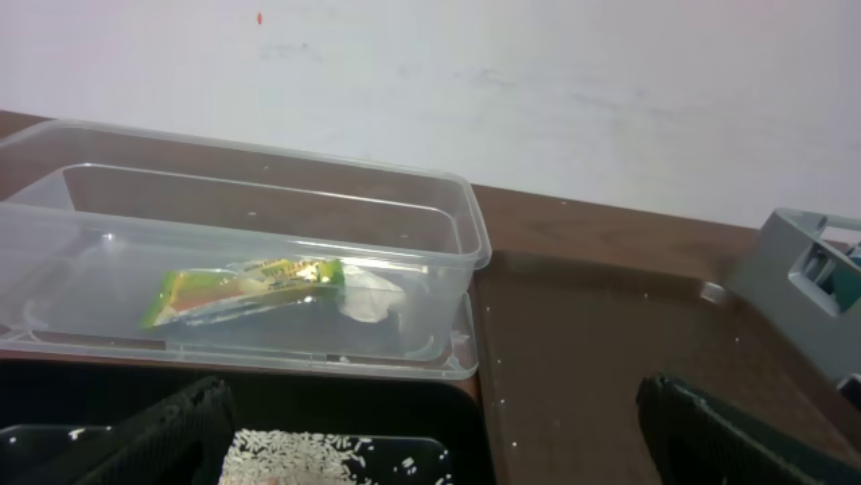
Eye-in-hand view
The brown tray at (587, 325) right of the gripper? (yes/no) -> Yes
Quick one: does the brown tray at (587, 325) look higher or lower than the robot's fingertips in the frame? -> Higher.
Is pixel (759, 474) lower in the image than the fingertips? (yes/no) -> Yes.
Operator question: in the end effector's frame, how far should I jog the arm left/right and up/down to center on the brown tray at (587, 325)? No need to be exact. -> 14 centimeters right, 16 centimeters down.
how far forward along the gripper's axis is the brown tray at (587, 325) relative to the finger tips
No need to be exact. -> Approx. 25 centimeters.
